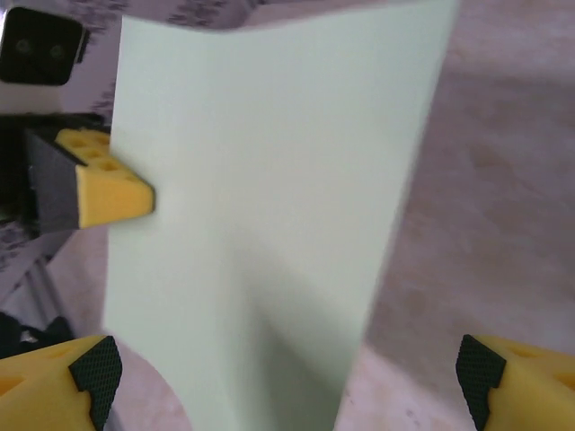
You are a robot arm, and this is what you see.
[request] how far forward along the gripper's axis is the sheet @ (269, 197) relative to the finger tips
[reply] 68 millimeters
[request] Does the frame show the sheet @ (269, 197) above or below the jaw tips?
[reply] above
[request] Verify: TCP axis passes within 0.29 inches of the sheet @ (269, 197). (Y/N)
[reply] N
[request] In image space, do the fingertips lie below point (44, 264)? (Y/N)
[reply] Y
